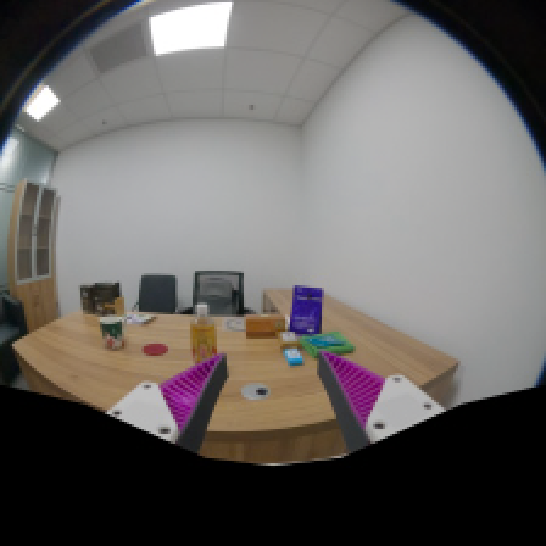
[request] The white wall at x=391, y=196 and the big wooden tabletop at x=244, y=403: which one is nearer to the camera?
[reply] big wooden tabletop
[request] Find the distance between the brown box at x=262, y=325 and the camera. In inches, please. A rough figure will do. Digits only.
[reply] 30
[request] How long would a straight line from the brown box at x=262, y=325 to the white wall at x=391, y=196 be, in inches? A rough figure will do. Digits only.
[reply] 34
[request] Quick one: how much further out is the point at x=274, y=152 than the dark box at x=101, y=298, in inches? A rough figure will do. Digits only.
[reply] 50
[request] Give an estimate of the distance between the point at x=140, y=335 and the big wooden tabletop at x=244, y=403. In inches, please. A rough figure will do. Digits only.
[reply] 21
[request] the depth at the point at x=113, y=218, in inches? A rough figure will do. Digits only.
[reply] 66
